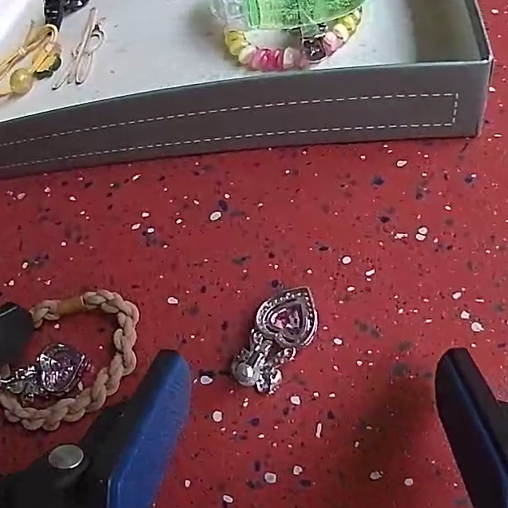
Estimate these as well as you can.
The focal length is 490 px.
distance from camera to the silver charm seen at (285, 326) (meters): 0.14
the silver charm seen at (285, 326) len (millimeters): 33
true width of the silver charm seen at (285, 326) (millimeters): 15
